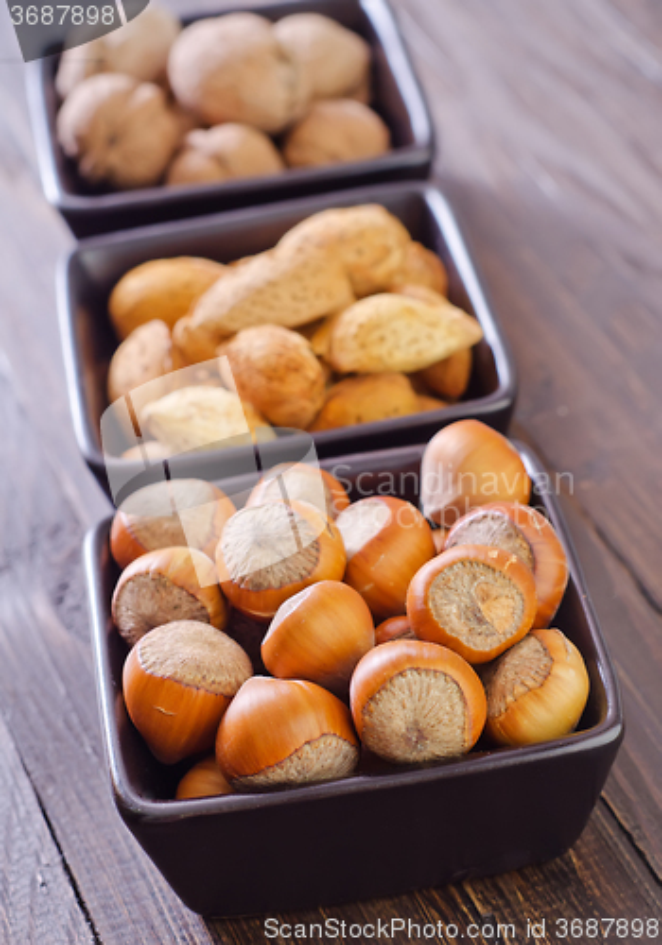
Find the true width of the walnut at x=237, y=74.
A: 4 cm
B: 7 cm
A
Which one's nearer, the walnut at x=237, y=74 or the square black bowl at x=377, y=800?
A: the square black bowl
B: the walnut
A
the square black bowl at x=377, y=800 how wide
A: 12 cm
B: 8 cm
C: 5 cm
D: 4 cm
B
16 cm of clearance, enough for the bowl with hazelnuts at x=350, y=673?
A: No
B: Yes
B
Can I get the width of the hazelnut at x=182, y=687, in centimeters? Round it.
2 cm
